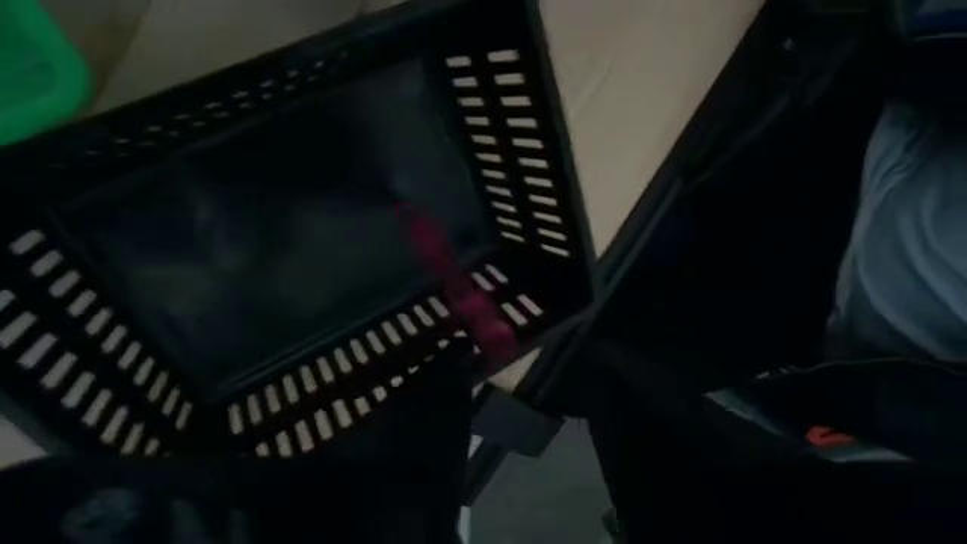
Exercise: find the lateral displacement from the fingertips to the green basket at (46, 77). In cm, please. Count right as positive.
-9.2

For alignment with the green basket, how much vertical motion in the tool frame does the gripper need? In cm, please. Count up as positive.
5.9

